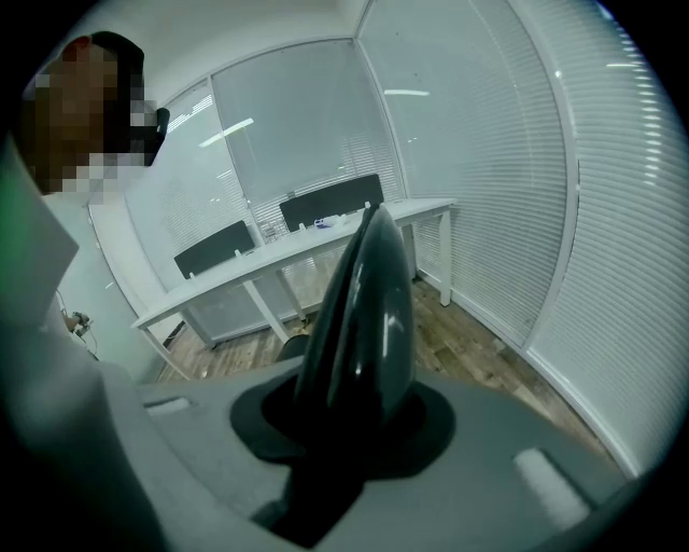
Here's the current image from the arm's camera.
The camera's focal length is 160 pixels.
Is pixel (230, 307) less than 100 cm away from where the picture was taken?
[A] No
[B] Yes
[A] No
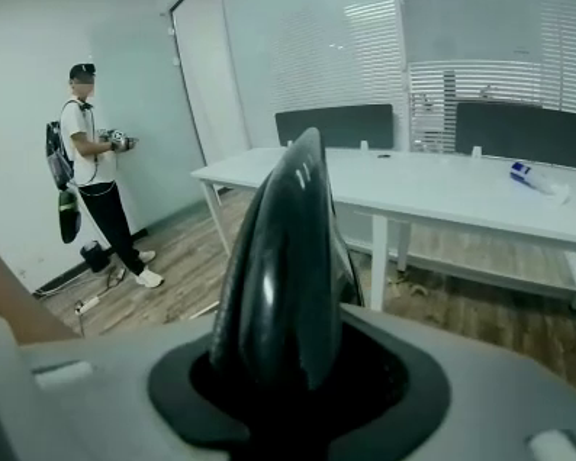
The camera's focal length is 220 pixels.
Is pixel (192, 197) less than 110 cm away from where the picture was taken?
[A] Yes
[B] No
[B] No
